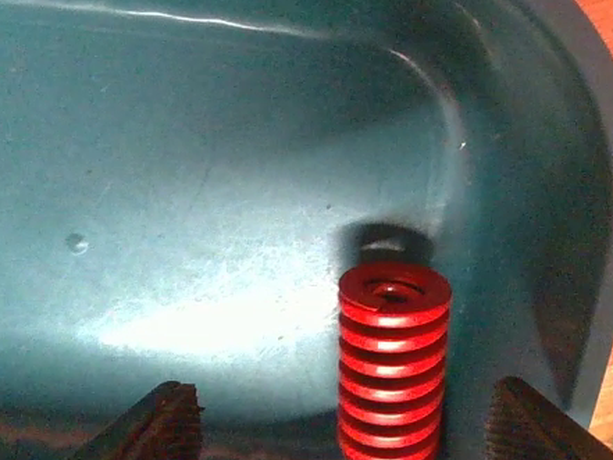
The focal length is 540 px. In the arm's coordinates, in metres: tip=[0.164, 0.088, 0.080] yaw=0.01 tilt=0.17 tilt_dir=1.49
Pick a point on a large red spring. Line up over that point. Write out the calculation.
Large red spring: at (395, 305)
Where the gripper would land: (344, 296)
Error right in the image ≈ 0.012 m
Error up in the image ≈ -0.001 m
Image right, in the arm's axes = (cos(yaw), sin(yaw)) = (cos(0.01), sin(0.01)) = (1.000, 0.010)
Image up, in the arm's axes = (-sin(yaw), cos(yaw)) = (-0.010, 1.000)
Move = error right × image right + error up × image up = 0.012 × (1.000, 0.010) + (-0.001) × (-0.010, 1.000) = (0.012, -0.001) m
Target = tip + move = (0.164, 0.088) + (0.012, -0.001) = (0.176, 0.087) m
Distance to move = √(0.012² + (-0.001)²) = 0.012 m
Lined up before moving (within 0.02 m)? 0.012 < 0.02, so yes
